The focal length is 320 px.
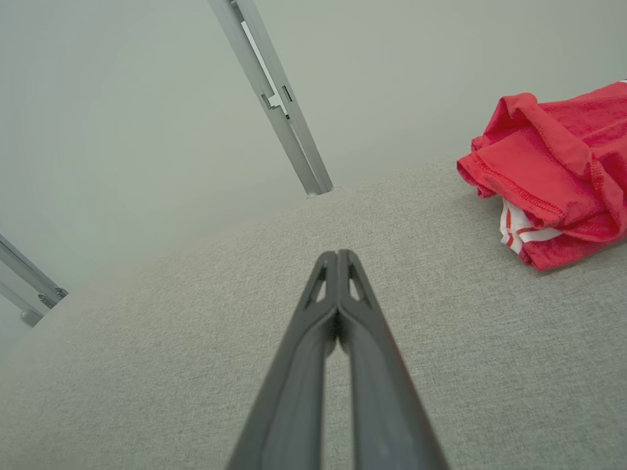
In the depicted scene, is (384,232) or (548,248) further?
(384,232)

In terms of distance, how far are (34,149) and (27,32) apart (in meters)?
0.292

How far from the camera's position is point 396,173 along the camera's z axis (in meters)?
0.471

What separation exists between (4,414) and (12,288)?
0.902 metres

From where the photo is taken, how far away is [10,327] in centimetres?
102.0

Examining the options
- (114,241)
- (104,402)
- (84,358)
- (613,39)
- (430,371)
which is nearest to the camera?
(430,371)

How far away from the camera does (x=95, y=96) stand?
29.87 inches

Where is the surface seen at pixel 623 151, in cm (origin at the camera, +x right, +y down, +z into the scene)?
(21.6, -5.8, 21.0)

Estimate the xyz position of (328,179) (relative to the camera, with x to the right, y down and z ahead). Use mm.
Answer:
(38, -141, 815)

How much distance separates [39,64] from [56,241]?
1.790ft

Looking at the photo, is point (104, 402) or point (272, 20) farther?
point (272, 20)

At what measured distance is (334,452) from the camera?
204mm

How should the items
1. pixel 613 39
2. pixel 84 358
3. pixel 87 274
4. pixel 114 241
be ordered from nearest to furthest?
pixel 84 358, pixel 613 39, pixel 114 241, pixel 87 274

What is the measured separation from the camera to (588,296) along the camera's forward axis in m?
0.205

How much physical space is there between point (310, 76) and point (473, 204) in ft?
1.629

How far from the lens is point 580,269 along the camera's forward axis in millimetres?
221

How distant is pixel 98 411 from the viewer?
0.322m

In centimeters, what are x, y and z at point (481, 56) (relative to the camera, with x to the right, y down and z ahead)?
(33.3, -35.5, 61.8)

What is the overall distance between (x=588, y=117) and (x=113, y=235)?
1.126 meters

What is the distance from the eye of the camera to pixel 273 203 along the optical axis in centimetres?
87.5

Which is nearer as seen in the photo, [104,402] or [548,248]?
[548,248]

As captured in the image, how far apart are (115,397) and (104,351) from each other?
96 mm

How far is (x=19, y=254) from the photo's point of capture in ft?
3.534
